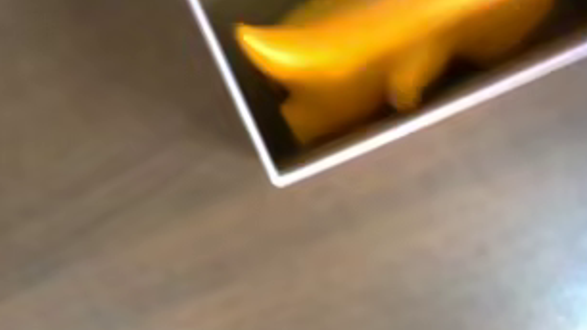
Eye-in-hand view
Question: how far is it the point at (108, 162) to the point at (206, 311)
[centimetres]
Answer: Best guess: 10.7 centimetres.

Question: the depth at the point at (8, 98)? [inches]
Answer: Depth: 13.6 inches.

